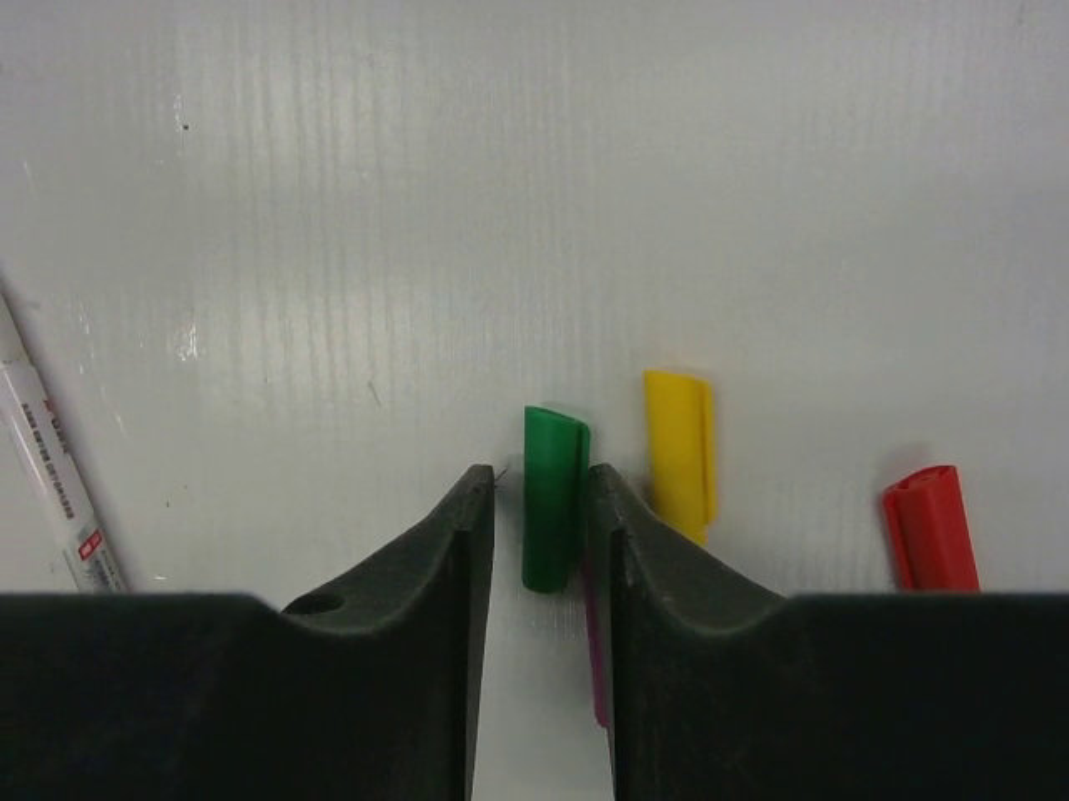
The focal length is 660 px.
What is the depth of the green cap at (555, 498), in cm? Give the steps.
Real size: about 4.2 cm
Edges: (553, 591), (557, 413)
Apparent size = sqrt((557 - 553)^2 + (591 - 413)^2) = 178 px
Depth = focal length * real size / apparent size = 660 * 4.2 / 178 = 15.6 cm
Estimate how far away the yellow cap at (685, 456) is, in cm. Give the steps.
Real size: about 1.4 cm
Edges: (650, 458), (714, 455)
Apparent size = sqrt((714 - 650)^2 + (458 - 455)^2) = 64 px
Depth = focal length * real size / apparent size = 660 * 1.4 / 64 = 14.4 cm
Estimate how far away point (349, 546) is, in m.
0.161
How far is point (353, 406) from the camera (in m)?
0.156
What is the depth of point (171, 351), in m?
0.161
